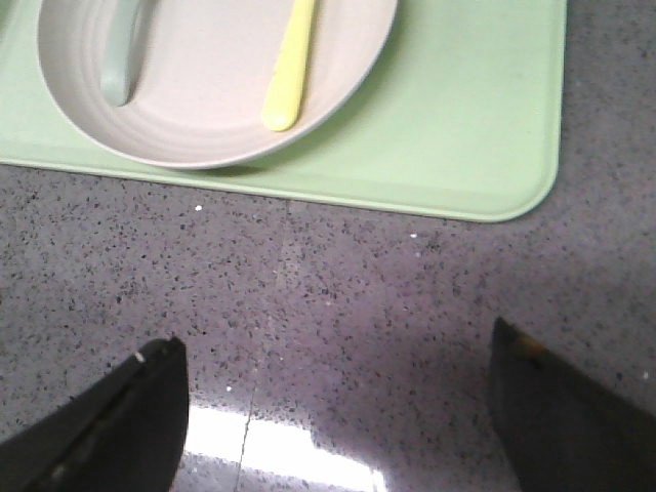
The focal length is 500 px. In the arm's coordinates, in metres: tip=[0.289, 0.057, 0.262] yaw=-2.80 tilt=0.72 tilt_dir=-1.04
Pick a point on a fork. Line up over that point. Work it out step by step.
Fork: at (289, 64)
Where the gripper would land: (387, 395)
Error right in the image ≈ -0.046 m
Error up in the image ≈ 0.194 m
Image right, in the arm's axes = (cos(yaw), sin(yaw)) = (cos(-2.80), sin(-2.80)) = (-0.942, -0.335)
Image up, in the arm's axes = (-sin(yaw), cos(yaw)) = (0.335, -0.942)
Move = error right × image right + error up × image up = -0.046 × (-0.942, -0.335) + 0.194 × (0.335, -0.942) = (0.108, -0.167) m
New position = tip + move = (0.289, 0.057) + (0.108, -0.167) = (0.397, -0.110) m
Distance to move = √(0.108² + (-0.167)²) = 0.199 m
Lined up before the move (within 0.02 m)? 0.199 ≥ 0.02, so no
